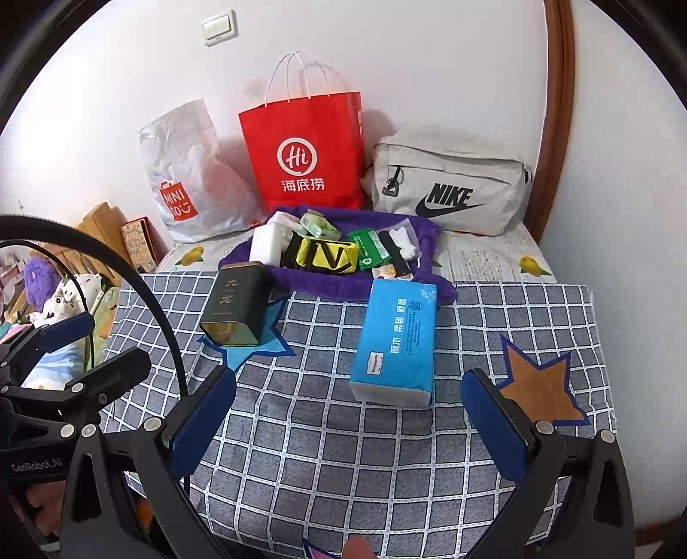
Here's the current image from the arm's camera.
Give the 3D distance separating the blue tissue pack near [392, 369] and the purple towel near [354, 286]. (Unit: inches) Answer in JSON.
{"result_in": 6.2}
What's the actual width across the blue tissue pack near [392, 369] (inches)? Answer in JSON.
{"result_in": 3.3}
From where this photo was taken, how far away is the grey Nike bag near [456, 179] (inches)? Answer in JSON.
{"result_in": 18.0}
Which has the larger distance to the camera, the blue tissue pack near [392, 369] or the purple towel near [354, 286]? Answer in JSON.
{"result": "purple towel"}
